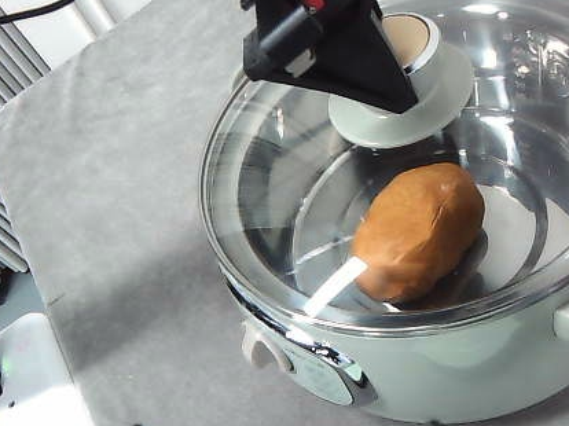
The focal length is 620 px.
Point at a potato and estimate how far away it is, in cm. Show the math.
Location: (417, 228)
Opposite edges: (371, 297), (459, 168)
Size in pixels = sqrt((459 - 371)^2 + (297 - 168)^2) = 156 px
Actual size ≈ 9.0 cm
Depth = focal length * actual size / size in pixels = 620 * 9.0 / 156 = 35.8 cm
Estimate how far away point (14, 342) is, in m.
0.544
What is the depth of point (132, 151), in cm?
61.9
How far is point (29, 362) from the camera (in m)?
0.525
